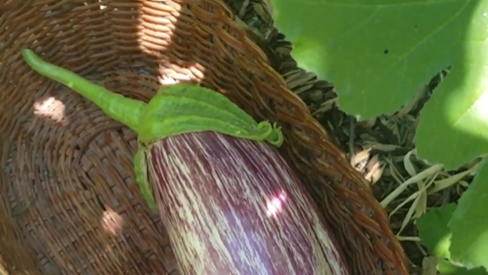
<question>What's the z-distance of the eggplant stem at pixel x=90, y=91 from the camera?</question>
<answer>~54.3 cm</answer>
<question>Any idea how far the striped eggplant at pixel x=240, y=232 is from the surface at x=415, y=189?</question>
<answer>~12.4 cm</answer>
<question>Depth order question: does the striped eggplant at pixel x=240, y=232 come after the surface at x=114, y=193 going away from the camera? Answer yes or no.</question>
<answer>No</answer>
